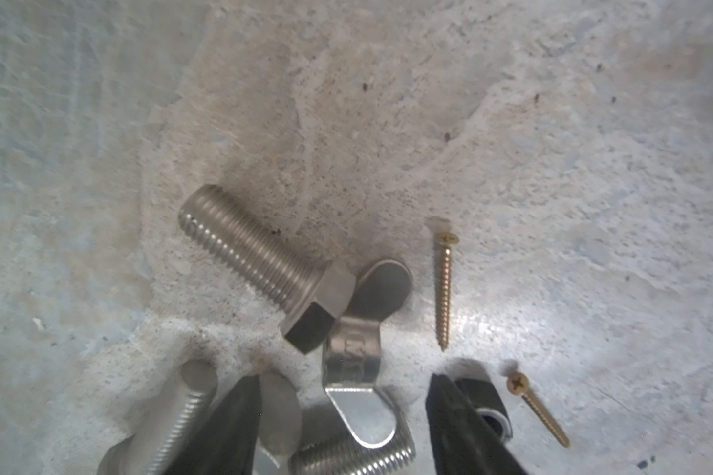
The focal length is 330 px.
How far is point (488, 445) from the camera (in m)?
0.065
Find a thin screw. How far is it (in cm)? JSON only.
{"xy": [446, 239], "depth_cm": 9.8}
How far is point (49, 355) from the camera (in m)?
0.117
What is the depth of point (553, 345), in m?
0.112
